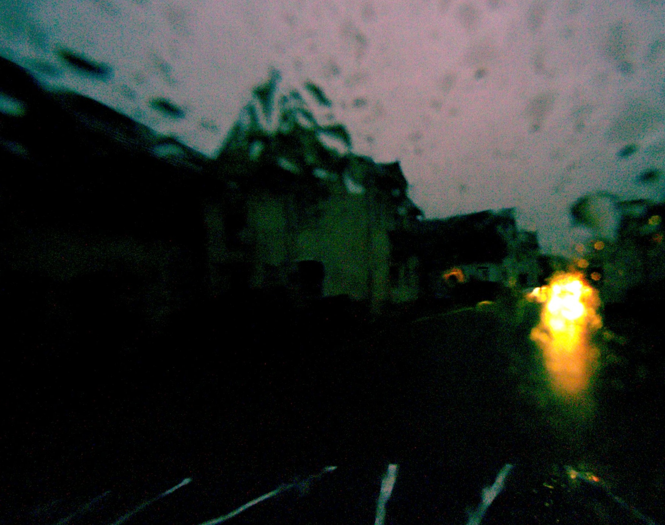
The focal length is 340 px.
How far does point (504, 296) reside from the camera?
33211 mm

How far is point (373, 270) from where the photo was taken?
15170 mm

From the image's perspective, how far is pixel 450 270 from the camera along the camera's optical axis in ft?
125

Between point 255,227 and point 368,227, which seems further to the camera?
point 255,227

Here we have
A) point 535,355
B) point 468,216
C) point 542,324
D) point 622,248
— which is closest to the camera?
point 535,355

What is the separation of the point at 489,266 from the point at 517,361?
30.8 metres

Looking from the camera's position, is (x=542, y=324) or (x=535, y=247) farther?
(x=535, y=247)

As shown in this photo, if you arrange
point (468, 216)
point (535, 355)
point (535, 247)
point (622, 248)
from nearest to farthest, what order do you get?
point (535, 355) → point (622, 248) → point (468, 216) → point (535, 247)

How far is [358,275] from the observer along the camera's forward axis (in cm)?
1475

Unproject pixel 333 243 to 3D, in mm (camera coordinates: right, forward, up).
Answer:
(82, 15270, 818)

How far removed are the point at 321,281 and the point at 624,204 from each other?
53.9 feet

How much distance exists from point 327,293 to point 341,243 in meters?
2.30

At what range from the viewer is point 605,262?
14968 mm

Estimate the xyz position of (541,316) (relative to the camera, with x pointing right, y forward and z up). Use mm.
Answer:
(11090, 16479, -2789)

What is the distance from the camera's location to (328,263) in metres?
15.3

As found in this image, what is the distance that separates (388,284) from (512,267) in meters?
27.6

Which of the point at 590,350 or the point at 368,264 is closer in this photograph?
the point at 590,350

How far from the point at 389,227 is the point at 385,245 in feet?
5.06

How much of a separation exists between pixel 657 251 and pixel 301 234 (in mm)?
16404

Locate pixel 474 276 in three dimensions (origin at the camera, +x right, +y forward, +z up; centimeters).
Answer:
(1555, 3546, -143)

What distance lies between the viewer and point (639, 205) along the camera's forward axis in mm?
15789

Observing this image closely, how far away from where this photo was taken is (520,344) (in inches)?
361

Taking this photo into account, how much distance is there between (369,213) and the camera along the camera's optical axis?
15086 mm
